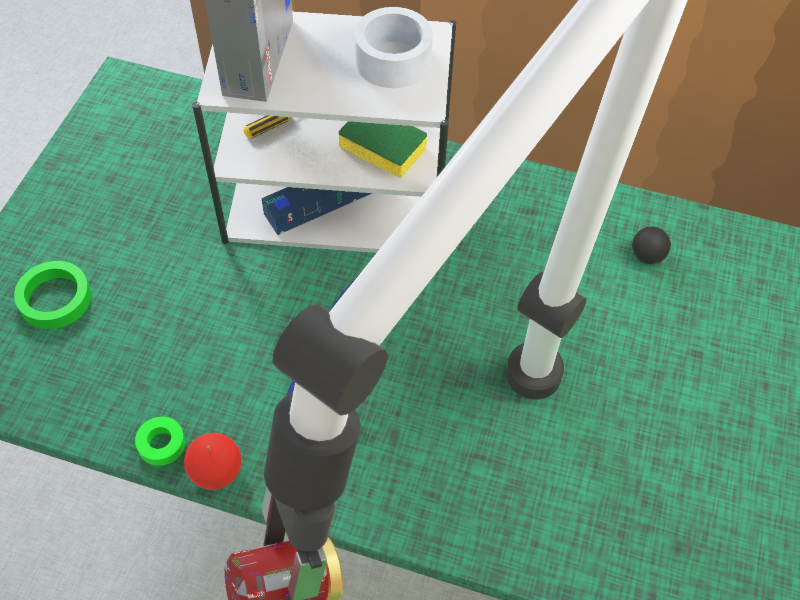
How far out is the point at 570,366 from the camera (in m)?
1.432

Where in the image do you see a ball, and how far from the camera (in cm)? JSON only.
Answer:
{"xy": [651, 245], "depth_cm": 149.0}

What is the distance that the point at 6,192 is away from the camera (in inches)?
107.38

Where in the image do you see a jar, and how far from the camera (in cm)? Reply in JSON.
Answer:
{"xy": [274, 573], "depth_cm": 93.7}

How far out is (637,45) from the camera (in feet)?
3.136

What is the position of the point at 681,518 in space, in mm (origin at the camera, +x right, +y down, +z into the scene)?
(366, 284, 1309)

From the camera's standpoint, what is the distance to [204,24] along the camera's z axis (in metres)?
2.088

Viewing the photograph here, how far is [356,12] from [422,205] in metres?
1.256

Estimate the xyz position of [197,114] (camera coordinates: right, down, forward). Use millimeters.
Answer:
(-262, -240, 1306)

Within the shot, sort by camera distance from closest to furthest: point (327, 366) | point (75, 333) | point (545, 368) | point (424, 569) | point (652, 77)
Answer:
point (327, 366)
point (652, 77)
point (424, 569)
point (545, 368)
point (75, 333)

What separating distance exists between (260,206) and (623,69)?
2.412ft

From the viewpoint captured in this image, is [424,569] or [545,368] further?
[545,368]

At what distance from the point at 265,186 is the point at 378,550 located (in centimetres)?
61.6

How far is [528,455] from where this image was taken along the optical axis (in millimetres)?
1355

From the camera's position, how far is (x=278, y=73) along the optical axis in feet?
4.372

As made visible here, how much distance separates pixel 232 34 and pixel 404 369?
51.2 centimetres

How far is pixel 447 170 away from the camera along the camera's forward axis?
0.784m

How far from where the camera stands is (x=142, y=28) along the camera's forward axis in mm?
3091

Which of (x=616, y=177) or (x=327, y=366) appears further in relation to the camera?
(x=616, y=177)
